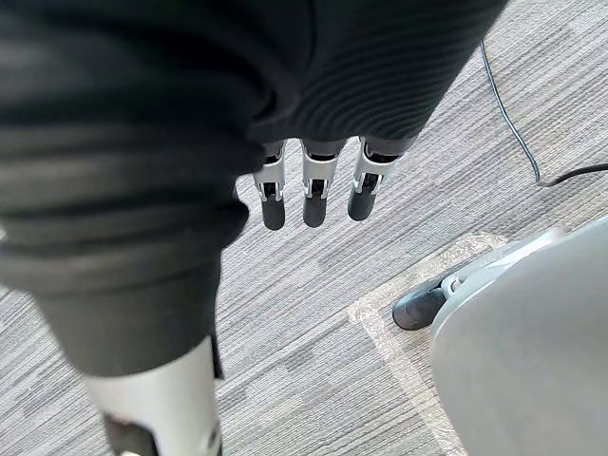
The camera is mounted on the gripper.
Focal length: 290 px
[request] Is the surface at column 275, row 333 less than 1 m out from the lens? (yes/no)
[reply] Yes
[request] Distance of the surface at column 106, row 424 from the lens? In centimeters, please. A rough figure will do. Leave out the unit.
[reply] 6
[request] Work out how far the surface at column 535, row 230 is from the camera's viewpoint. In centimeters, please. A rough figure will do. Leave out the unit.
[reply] 49
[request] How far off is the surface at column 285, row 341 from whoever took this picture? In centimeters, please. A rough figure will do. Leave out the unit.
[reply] 61
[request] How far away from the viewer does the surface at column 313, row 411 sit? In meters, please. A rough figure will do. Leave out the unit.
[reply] 0.58
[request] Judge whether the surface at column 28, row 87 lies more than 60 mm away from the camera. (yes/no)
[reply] No
